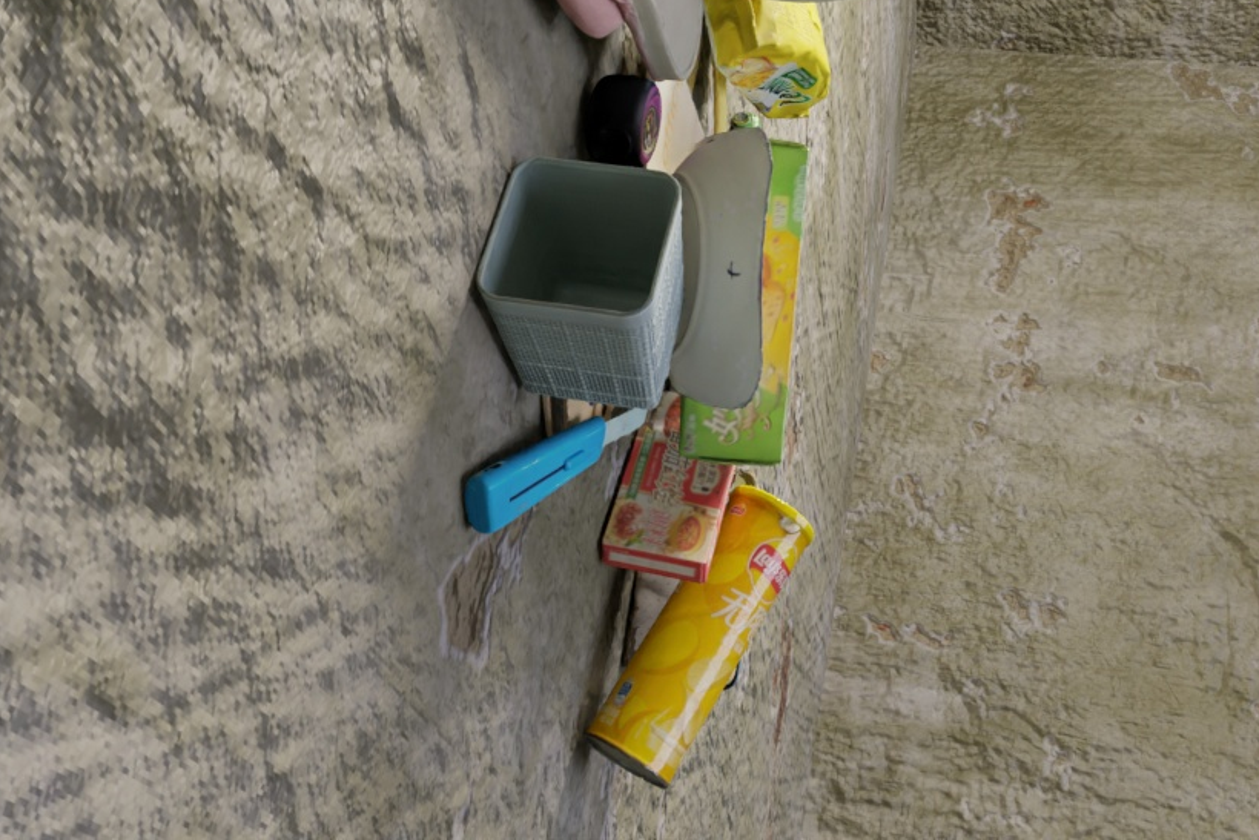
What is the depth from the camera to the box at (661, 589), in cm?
110.9
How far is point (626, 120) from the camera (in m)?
0.834
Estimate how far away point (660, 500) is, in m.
1.012
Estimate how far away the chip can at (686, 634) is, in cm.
101.6
